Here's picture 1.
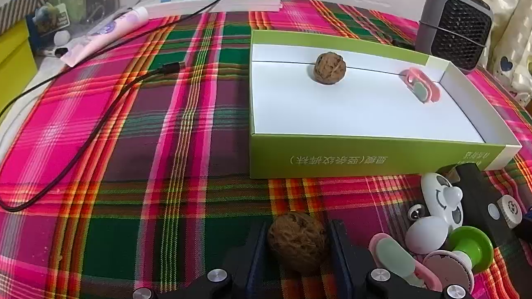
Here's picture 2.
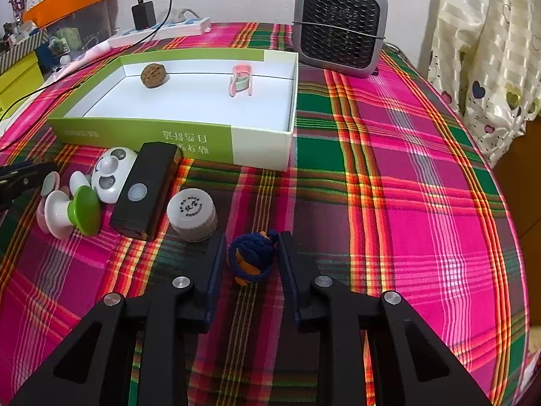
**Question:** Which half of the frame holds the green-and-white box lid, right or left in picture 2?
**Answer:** left

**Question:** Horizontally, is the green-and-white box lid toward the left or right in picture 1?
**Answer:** right

